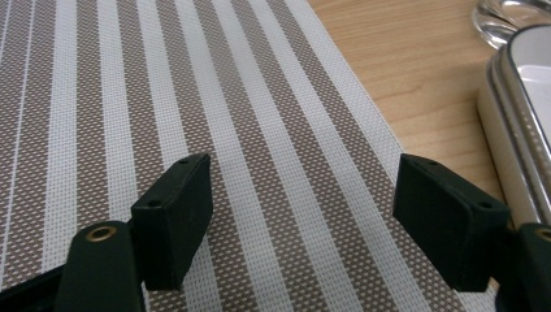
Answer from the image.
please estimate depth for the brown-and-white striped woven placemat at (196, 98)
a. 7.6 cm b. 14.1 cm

b. 14.1 cm

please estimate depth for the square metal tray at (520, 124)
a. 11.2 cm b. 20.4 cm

a. 11.2 cm

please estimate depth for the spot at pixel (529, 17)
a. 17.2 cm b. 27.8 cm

a. 17.2 cm

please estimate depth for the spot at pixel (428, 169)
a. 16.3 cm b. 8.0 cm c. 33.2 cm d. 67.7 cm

b. 8.0 cm

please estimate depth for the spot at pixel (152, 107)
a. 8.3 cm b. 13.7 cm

b. 13.7 cm

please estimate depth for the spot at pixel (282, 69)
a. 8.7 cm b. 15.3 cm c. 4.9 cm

b. 15.3 cm

